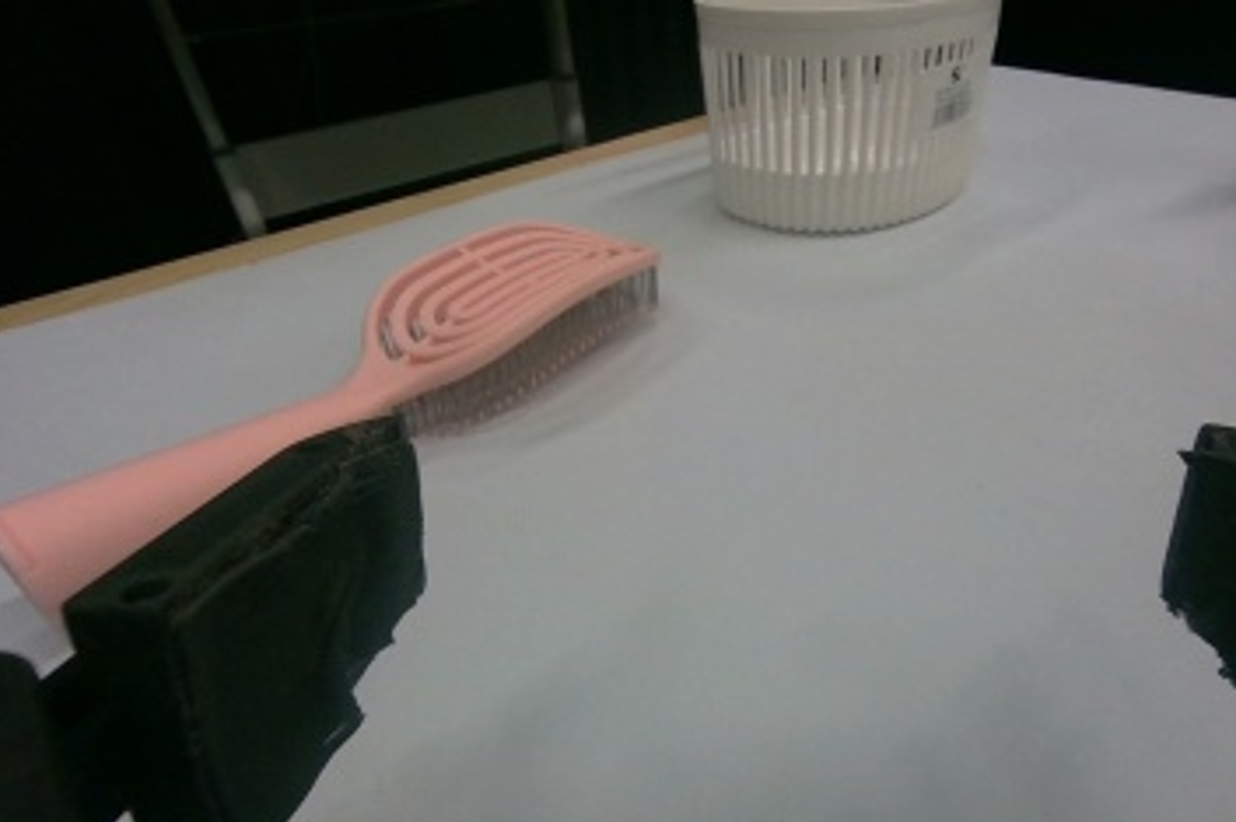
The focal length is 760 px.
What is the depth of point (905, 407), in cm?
25.7
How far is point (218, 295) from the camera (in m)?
0.358
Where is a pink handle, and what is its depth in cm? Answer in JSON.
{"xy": [68, 533], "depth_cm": 18.0}
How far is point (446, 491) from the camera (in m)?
0.233
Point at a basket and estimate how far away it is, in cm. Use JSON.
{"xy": [842, 78], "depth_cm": 33.0}
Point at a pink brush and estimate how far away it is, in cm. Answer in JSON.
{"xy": [491, 313], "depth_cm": 25.7}
